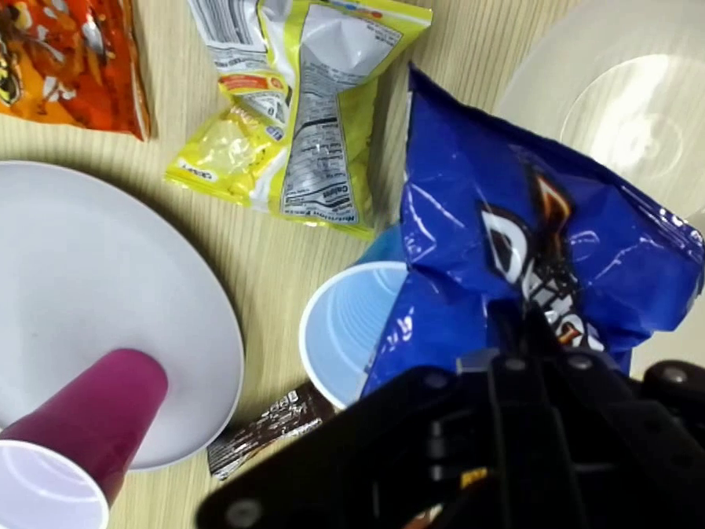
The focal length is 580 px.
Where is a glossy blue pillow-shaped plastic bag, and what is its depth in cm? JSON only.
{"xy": [533, 229], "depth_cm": 15.5}
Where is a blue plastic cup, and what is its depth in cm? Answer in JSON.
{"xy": [348, 309], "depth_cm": 32.8}
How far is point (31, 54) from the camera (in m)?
0.335
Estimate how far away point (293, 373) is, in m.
0.448
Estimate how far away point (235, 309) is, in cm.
43.0
